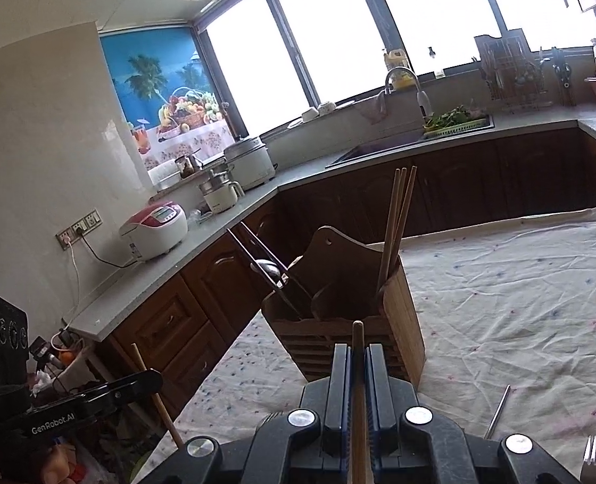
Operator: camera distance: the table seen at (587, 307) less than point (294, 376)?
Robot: yes
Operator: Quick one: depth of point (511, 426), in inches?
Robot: Roughly 8.6 inches.
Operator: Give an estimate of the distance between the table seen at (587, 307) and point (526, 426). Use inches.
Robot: It comes to 7.2 inches.
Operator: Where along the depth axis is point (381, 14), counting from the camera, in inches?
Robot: I'd estimate 62.8 inches.
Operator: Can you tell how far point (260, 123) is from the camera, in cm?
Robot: Looks like 242.2 centimetres.
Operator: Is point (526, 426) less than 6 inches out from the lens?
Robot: no
